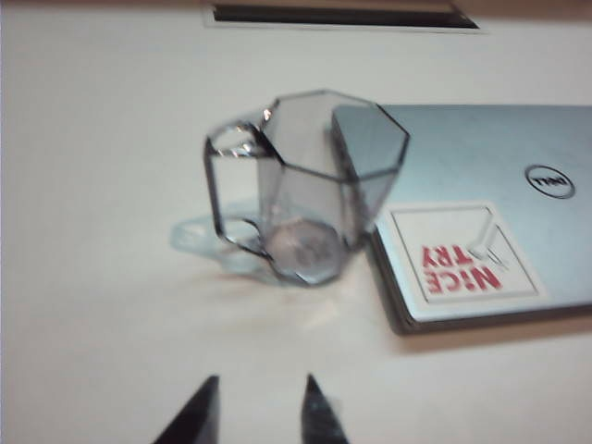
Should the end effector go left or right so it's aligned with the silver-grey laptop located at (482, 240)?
right
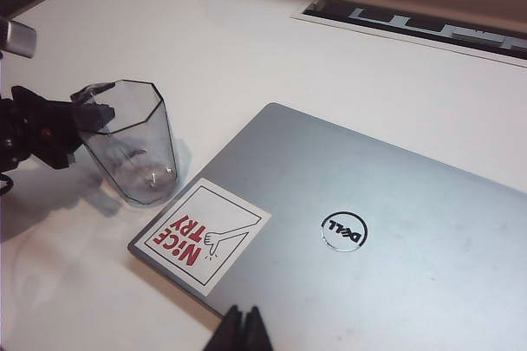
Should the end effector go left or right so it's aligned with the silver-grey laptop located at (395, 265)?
right
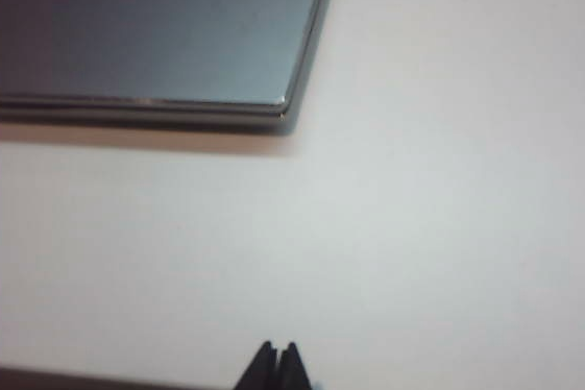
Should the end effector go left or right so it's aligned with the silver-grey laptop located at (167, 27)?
left
